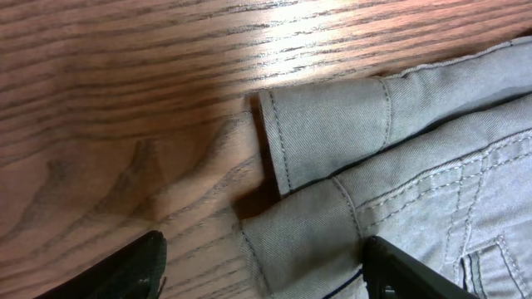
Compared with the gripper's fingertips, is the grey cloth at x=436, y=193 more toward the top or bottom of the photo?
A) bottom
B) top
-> B) top
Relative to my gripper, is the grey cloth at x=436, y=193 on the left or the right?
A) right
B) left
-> A) right
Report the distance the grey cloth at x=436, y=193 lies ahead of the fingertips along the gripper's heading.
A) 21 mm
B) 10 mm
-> B) 10 mm
